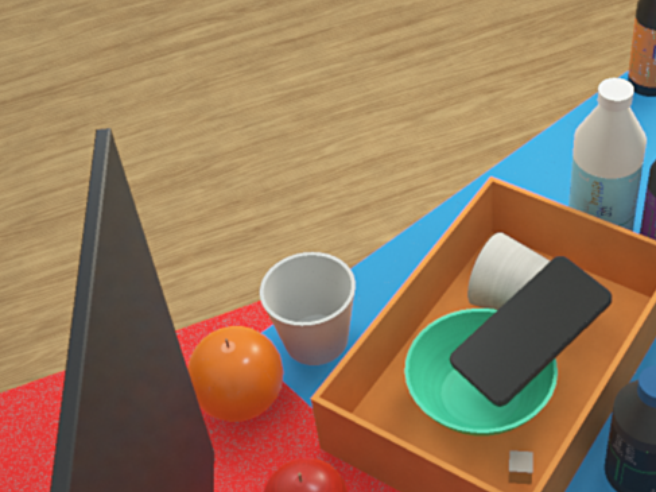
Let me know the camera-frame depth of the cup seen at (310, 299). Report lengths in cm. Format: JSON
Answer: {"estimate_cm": 104.5}
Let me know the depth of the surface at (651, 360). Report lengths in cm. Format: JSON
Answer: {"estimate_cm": 98.5}
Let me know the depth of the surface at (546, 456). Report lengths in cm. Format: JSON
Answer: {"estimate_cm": 92.7}
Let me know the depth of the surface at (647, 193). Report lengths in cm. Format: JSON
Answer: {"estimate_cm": 101.1}
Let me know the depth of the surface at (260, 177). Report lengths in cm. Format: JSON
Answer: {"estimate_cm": 213.6}
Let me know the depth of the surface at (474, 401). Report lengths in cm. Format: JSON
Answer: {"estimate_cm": 96.8}
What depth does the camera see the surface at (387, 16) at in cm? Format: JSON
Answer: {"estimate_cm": 245.1}
